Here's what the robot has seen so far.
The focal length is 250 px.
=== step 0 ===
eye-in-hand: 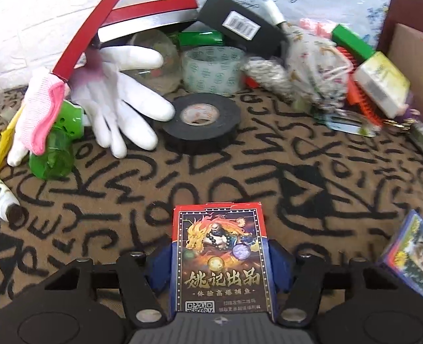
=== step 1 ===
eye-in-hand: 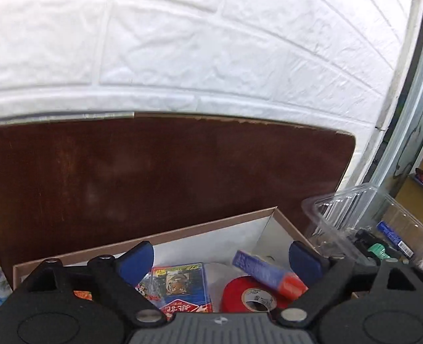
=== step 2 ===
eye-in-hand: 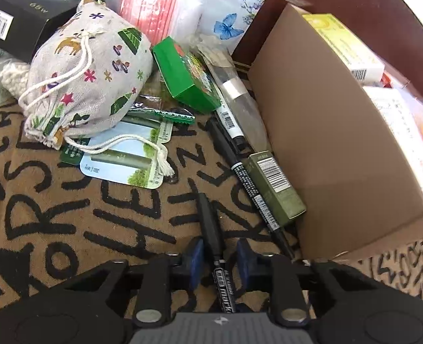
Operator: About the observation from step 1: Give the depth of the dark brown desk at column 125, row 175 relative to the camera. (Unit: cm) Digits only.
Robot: 17.8
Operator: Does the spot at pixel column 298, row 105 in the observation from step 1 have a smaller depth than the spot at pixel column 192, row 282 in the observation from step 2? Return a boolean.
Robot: False
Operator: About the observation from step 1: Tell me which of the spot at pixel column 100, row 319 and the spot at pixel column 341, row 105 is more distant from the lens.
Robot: spot at pixel column 341, row 105
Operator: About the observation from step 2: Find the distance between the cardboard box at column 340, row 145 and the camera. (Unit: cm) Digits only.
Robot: 15.2
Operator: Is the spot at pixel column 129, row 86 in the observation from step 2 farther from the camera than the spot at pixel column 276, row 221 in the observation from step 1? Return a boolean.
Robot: False
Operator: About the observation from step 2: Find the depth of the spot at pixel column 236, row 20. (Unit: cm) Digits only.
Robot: 24.0
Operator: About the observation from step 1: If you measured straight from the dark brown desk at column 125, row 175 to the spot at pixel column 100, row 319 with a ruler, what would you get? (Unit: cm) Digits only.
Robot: 13.3
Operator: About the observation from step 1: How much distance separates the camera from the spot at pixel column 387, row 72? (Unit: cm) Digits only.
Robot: 39.0
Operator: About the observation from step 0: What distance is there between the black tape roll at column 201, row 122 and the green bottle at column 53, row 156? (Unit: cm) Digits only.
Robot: 13.6
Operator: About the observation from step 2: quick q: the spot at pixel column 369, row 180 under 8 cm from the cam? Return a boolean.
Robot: False
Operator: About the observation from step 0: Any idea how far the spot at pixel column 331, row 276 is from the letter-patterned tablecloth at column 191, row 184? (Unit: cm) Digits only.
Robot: 13.1
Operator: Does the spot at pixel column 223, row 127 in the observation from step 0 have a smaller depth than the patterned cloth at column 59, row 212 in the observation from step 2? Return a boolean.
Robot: False
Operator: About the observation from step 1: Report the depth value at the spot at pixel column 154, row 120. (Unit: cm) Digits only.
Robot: 16.8
